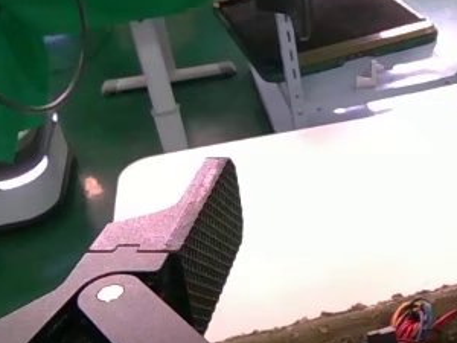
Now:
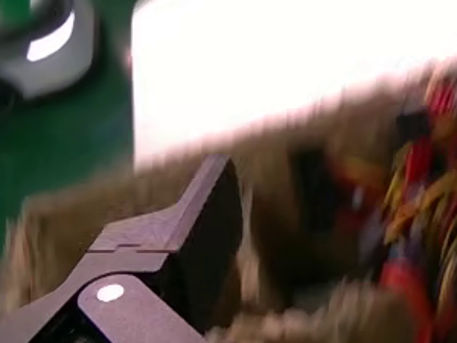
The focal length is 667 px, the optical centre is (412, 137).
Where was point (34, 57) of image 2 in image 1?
[0, 188]
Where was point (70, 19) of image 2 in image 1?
[46, 156]
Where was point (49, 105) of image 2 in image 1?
[5, 238]
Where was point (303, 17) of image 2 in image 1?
[280, 197]
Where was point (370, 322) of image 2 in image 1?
out of view
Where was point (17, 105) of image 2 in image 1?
out of view
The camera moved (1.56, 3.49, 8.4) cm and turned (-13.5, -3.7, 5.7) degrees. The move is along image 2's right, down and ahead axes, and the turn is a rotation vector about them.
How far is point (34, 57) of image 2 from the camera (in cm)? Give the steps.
Match in image 1: (0, 188)
Lens distortion: too large to triangulate
Depth by eye ≈ 181.5 cm
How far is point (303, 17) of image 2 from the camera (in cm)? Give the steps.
Match in image 1: (280, 197)
Lens distortion: small
Without the rotation = (280, 197) rotated by (13.5, 3.7, -5.7) degrees = (323, 50)
Disparity in y = 50 - 17 = 33 px
Pixels from centre = 50 - 137 = -87 px
Depth = (focal length × move down - pixels from centre × move ahead) / disparity = (667 × 3.49 - (-87) × 8.4) / 33 = (2327.83 - (-730.8)) / 33 = 3058.63 / 33 = 92.7 cm
